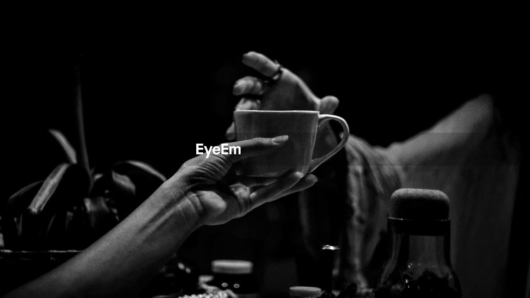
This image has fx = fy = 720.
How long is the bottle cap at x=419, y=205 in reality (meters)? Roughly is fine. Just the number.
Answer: 0.06
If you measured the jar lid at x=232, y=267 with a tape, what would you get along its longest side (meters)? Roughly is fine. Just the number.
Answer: 0.05
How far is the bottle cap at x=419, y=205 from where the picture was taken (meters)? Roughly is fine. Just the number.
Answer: 0.69
